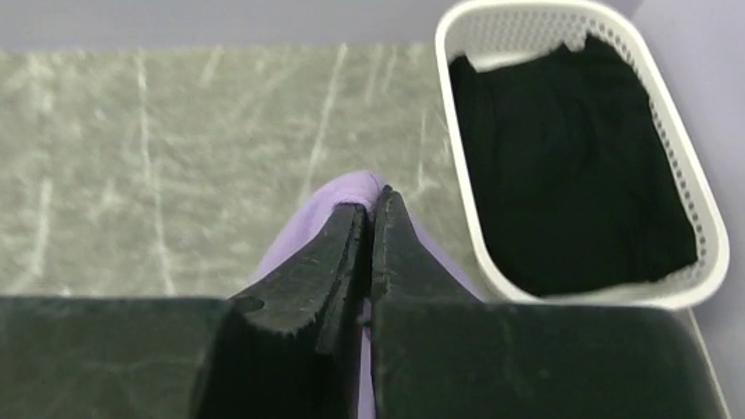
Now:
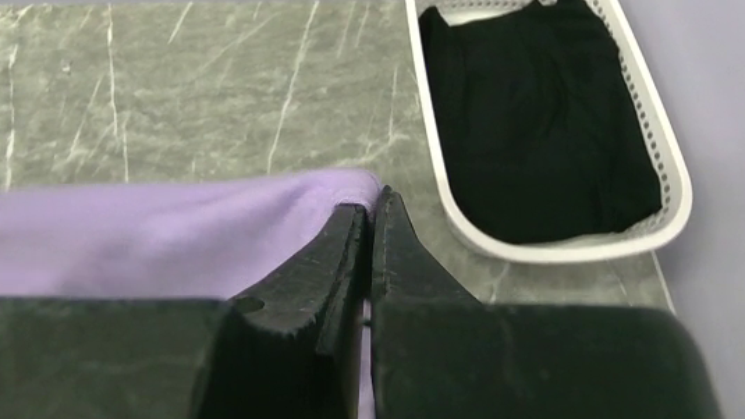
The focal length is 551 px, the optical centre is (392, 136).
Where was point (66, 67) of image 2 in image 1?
[100, 114]
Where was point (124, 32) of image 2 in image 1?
[157, 78]
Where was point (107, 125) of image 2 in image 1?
[140, 173]
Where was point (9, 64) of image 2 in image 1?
[44, 111]
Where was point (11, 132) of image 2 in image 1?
[47, 180]
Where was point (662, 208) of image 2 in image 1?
[697, 260]
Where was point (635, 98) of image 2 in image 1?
[667, 146]
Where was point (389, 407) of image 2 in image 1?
on the gripper
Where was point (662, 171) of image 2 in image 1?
[696, 222]
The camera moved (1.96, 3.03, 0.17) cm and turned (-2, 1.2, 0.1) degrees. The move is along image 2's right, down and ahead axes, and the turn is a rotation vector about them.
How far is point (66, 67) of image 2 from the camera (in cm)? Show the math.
Match in image 1: (100, 114)
Lens distortion: small
Corrected for the turn = (100, 114) rotated by (2, -1.2, -0.1) degrees = (84, 95)
Disparity in y = 95 − 67 = 28 px
Pixels from centre = 95 − 136 = -41 px
Depth = (focal length × move down − pixels from centre × move ahead) ÷ disparity = (551 × 3.03 − (-41) × 0.17) ÷ 28 = (1669.53 − (-6.97)) ÷ 28 = 1676.5 ÷ 28 = 59.9 cm
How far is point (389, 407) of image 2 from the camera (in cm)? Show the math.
Match in image 1: it moves with the camera, so can't triangulate
Estimated depth ≈ 3.0 cm
